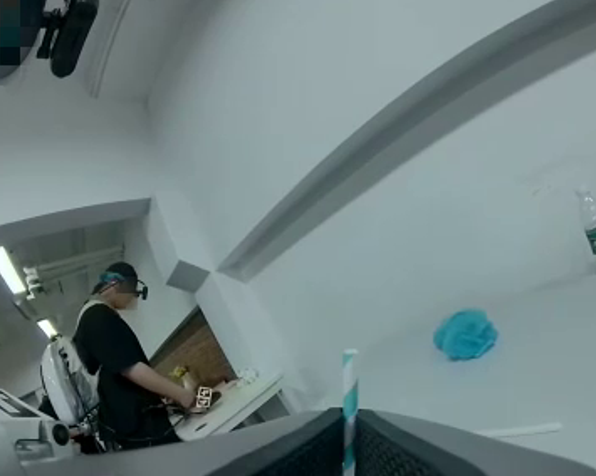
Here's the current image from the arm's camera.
> which one is more distant the spot at (170, 356) or the spot at (450, 312)
the spot at (170, 356)
> Distance of the spot at (239, 66) from camera < 70 inches?
yes
> What's the z-distance of the spot at (173, 319) from the camera? (Unit: inches) A rough figure will do. Spell it out.
ninety-seven inches
